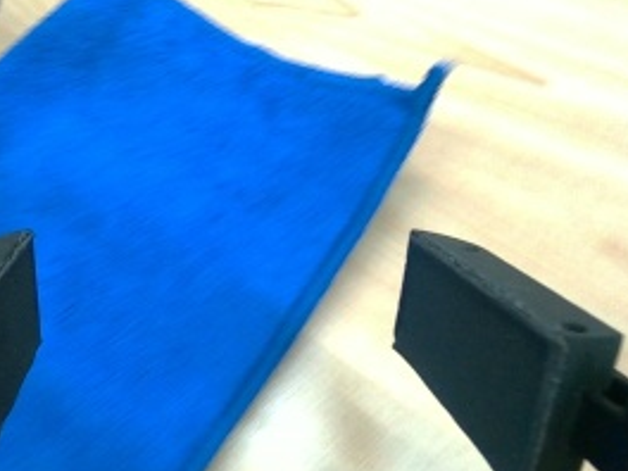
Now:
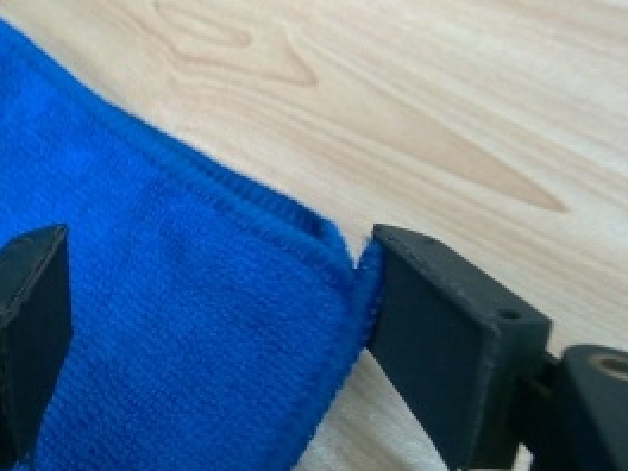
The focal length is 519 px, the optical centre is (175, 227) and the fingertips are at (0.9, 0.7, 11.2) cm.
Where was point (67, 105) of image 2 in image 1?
[182, 23]
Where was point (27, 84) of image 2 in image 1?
[152, 9]
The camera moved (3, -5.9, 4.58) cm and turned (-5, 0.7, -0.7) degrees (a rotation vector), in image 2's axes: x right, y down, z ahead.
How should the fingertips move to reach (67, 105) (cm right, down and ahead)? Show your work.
Same point in image 1: (182, 23)
Lens distortion: small
With the camera's turn undone = (182, 23) rotated by (5, -0.7, 0.7) degrees = (179, -31)
Parallax in y = -31 − 105 = -136 px
Pixels from centre = -31 − 227 = -258 px
Depth = (focal length × move down − pixels from centre × move ahead) / parallax = (519 × (-5.9) − (-258) × 4.58) / (-136) = (-3062.1 − (-1181.64)) / (-136) = -1880.46 / (-136) = 13.8 cm
Right of the camera = (x − centre x) × depth / focal length = (67 − 175) × 13.8 / 519 = -2.9 cm
Down from the camera = (y − centre y) × depth / focal length = (105 − 227) × 13.8 / 519 = -3.2 cm
Offset = (right, down, depth) − fingertips = (-2.9, -3.2, 13.8) − (0.9, 0.7, 11.2) = (-3.8, -3.9, 2.6) cm
Would closing now pinch that exact spot? no
